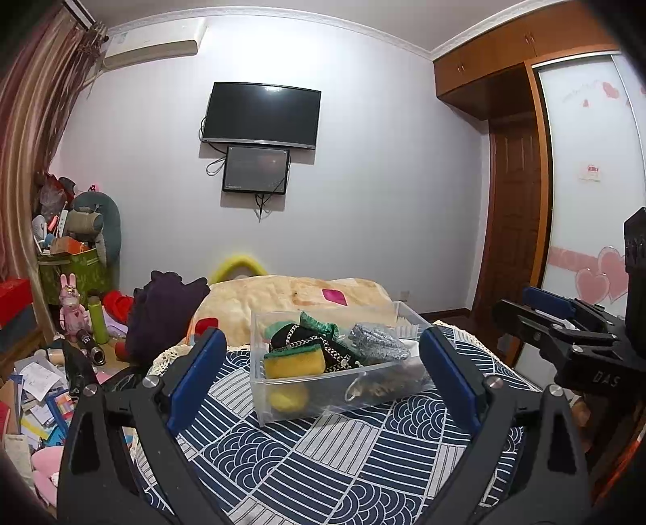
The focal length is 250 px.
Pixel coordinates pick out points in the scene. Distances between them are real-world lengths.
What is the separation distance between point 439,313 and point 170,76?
3.020 metres

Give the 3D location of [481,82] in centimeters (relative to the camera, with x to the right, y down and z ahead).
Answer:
(122.2, -137.5, 123.5)

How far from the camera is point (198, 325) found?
0.635 metres

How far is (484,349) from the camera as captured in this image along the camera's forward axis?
36.3cm

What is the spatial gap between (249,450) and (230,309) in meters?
0.546

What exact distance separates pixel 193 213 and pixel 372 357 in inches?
59.00

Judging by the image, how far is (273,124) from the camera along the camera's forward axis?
1370 mm

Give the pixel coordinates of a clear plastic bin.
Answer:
(388, 386)

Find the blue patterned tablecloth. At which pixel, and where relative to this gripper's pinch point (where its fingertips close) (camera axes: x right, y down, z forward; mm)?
[323, 456], offset (1, 168, 68)

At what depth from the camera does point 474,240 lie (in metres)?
2.135

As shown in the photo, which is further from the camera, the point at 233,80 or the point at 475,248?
the point at 475,248

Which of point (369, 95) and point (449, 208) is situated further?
point (449, 208)

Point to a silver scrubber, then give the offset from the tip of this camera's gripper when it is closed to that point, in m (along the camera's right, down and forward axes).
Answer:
(378, 343), offset (0.065, 0.062, 0.147)

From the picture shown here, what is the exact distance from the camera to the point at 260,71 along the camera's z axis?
4.263 feet

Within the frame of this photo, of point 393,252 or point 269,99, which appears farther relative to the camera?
point 393,252

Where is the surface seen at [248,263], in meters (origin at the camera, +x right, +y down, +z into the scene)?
(-0.485, 0.012, 1.556)

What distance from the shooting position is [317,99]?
55.18 inches

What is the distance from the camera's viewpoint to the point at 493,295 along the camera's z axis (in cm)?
195.8

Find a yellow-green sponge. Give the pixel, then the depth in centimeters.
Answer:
[295, 362], 24.6 centimeters

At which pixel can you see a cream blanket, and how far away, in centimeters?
(291, 295), 82.4 centimeters

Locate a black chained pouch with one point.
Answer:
[307, 343]

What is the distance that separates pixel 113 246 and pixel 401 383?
1672 mm

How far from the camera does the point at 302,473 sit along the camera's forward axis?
0.577ft
